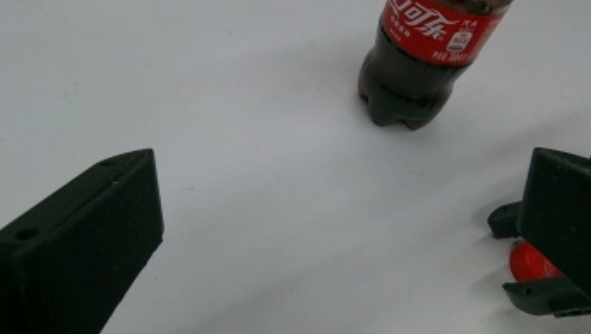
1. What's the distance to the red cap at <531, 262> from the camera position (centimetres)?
20.5 centimetres
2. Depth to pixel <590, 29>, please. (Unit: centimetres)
37.1 centimetres
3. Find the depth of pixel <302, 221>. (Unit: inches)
8.4 inches
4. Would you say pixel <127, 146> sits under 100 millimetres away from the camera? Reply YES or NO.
NO
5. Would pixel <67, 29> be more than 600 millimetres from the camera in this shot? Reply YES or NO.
NO
